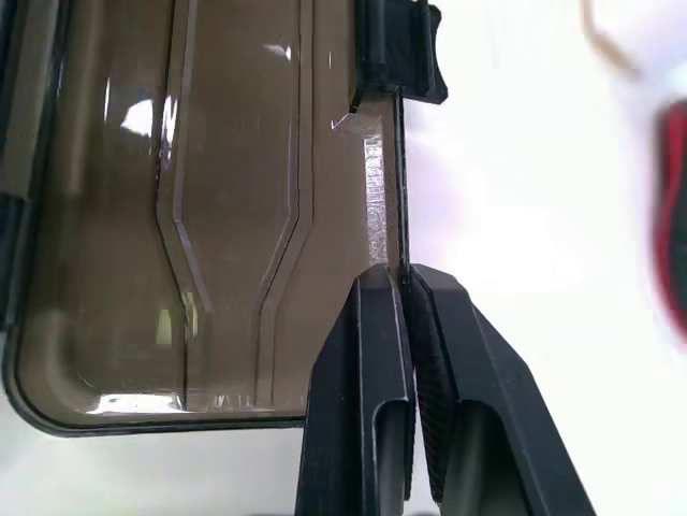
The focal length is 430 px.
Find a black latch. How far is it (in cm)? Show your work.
Location: (396, 48)
Edges: (355, 56), (435, 56)
Size in pixels = 435 - 355 = 80 px
Real size ≈ 2.1 cm
Distance = focal length * real size / size in pixels = 430 * 2.1 / 80 = 11.3 cm
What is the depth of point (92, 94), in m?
0.104
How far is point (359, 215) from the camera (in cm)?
11.6
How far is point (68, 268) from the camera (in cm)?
9.4
